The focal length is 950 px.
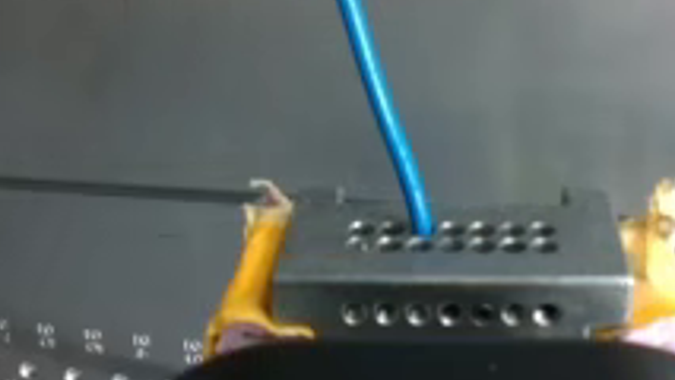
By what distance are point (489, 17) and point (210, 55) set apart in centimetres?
8.9

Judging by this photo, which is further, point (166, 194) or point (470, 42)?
point (166, 194)

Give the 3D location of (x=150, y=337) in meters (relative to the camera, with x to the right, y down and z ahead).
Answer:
(-0.063, 0.050, 0.335)

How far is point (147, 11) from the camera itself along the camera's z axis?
0.302 m

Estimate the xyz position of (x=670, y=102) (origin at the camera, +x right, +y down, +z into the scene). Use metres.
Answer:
(0.087, -0.023, 0.241)

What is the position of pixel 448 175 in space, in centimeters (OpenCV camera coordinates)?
(3.2, -0.4, 27.3)

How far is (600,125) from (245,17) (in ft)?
0.362

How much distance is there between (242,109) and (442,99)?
65mm

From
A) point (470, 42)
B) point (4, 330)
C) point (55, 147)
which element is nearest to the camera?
point (470, 42)

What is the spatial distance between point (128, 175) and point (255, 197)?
0.046 meters

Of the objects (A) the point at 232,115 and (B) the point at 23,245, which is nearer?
(A) the point at 232,115

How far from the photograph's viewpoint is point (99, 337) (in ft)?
1.129

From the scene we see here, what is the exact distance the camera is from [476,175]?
269 mm

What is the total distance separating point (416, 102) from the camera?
0.272 m

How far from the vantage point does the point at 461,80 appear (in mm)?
264

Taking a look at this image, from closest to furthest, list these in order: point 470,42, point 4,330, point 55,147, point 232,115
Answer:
1. point 470,42
2. point 232,115
3. point 55,147
4. point 4,330

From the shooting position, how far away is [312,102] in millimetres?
286

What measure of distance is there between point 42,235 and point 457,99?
16.1 centimetres

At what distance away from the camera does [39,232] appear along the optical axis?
0.343 m

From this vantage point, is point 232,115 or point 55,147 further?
point 55,147

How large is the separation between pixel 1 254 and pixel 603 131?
0.219 metres

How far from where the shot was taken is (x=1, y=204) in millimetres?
347

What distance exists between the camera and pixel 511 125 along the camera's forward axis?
26.1 cm
